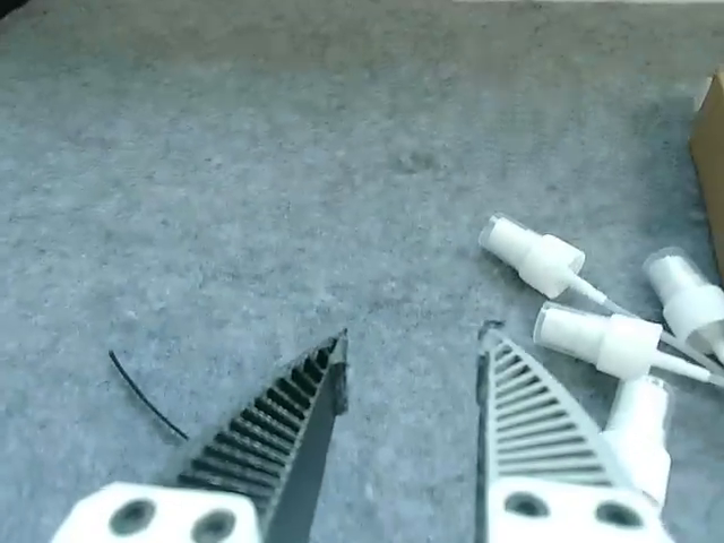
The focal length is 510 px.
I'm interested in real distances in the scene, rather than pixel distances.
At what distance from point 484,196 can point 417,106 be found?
0.09 metres

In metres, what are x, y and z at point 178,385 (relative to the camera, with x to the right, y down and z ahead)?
(-0.077, 0.048, 0.215)

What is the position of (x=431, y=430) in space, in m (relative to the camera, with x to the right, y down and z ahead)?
(0.026, 0.060, 0.191)

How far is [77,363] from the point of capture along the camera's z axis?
22.7 centimetres

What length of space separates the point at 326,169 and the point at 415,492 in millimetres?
178

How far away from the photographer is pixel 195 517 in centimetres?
7.1

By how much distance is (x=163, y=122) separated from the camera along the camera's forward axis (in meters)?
0.33

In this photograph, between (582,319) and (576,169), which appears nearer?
(582,319)

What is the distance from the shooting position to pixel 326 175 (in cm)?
28.5

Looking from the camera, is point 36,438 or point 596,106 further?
point 596,106

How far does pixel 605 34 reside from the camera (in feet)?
1.11

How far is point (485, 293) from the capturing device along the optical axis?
0.23 m

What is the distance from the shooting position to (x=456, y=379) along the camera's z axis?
0.665 feet

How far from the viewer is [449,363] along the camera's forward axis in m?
0.21

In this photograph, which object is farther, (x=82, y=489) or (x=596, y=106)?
(x=596, y=106)

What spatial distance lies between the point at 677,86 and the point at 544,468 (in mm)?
301

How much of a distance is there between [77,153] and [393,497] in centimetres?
28.3

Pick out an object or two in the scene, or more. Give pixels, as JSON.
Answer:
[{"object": "thin black strand", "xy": [143, 397]}]
